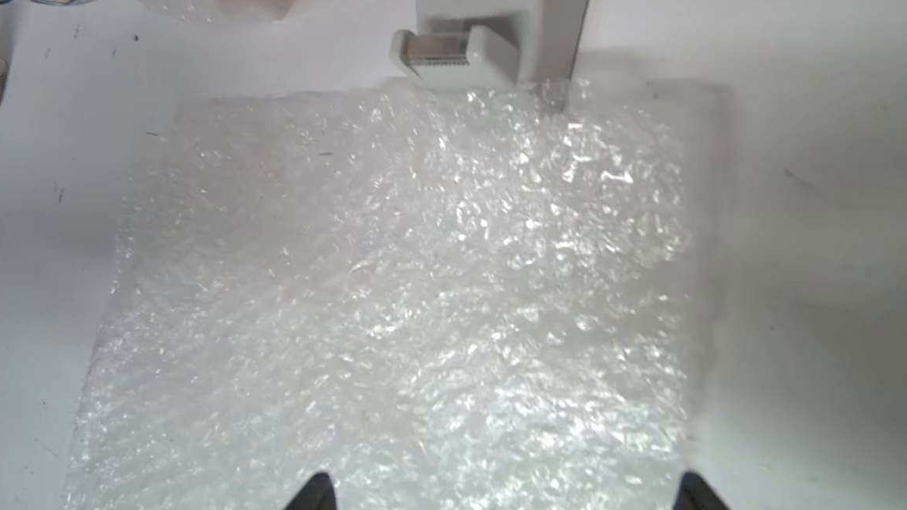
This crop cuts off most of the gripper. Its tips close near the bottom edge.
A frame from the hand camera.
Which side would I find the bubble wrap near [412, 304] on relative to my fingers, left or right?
Left

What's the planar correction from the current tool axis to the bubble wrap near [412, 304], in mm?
36 mm to the left, 34 mm down

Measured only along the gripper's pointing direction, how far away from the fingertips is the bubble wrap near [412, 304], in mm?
Approximately 99 mm

